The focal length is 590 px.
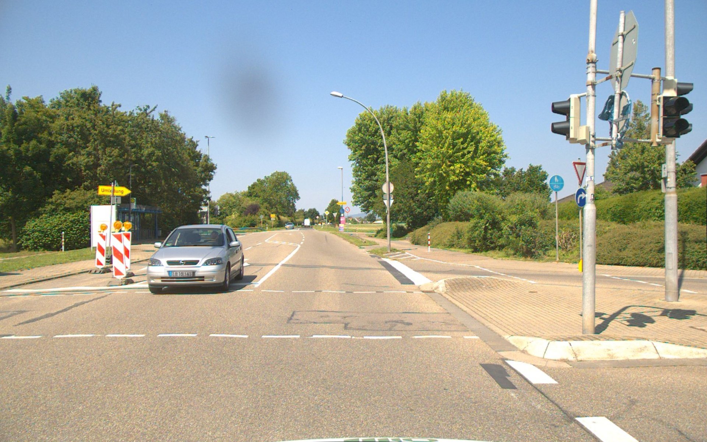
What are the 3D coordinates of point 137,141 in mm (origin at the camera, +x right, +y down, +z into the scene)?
(-18316, -5937, 49054)

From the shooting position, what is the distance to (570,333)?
7922mm

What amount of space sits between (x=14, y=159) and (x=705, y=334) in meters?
39.6

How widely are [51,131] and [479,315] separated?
39171 millimetres

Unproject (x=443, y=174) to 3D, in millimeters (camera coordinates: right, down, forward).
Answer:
(7550, -3678, 53146)

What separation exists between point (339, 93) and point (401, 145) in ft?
102

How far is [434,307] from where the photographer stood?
10.7 meters

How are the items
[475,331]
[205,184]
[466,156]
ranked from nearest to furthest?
[475,331]
[466,156]
[205,184]

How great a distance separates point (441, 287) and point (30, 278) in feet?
39.0

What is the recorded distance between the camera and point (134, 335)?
7.83 meters

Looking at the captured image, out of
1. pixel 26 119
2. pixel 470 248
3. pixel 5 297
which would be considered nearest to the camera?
pixel 5 297

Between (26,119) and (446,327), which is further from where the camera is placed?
(26,119)

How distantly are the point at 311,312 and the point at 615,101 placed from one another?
18.2ft

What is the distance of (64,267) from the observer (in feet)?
69.3

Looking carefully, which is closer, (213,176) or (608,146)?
(608,146)

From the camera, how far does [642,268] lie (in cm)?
1833

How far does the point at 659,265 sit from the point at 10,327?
18.1m

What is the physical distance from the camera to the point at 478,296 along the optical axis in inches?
482

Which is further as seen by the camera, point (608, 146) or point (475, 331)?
point (475, 331)

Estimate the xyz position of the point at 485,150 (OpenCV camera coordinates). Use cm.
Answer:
(1114, -567, 5262)

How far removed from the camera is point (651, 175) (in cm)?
3375

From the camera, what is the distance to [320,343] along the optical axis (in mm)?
7444

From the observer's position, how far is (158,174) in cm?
4979
